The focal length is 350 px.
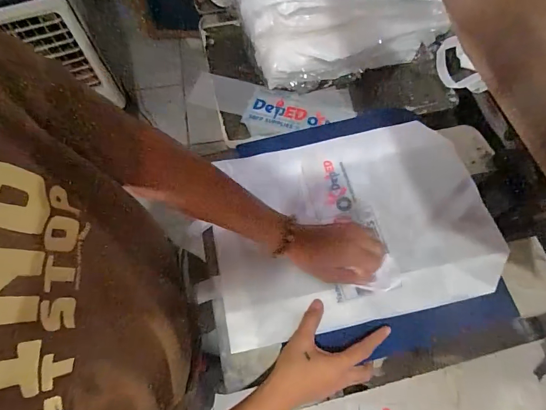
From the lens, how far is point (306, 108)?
78.8cm

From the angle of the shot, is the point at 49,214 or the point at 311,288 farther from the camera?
the point at 311,288

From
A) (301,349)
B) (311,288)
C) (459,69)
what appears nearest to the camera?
(301,349)

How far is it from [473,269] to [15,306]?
0.517 meters

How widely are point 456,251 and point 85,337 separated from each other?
0.470 m

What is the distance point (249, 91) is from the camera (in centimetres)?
79.9

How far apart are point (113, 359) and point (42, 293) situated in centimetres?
11.1

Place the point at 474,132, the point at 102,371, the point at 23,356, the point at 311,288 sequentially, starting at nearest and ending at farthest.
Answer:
the point at 23,356 < the point at 102,371 < the point at 311,288 < the point at 474,132

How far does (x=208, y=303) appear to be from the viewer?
0.504 metres

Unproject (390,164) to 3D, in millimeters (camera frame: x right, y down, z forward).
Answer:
(193, -65, 566)

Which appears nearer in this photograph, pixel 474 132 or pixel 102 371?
pixel 102 371

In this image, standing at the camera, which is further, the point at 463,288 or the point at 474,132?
the point at 474,132

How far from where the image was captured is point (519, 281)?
0.617m

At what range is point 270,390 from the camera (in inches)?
16.53

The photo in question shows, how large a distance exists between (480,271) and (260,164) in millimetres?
361

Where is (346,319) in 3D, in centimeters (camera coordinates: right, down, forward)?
(10.2, 15.7, 48.1)

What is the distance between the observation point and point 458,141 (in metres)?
0.743

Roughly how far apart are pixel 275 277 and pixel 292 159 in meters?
0.197

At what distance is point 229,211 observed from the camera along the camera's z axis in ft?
1.458

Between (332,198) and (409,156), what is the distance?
0.466 ft

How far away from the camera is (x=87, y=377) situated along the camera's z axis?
0.278 m

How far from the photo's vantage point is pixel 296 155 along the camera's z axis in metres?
0.586

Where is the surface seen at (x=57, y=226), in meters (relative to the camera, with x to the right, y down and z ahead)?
(-0.154, 0.015, 0.256)
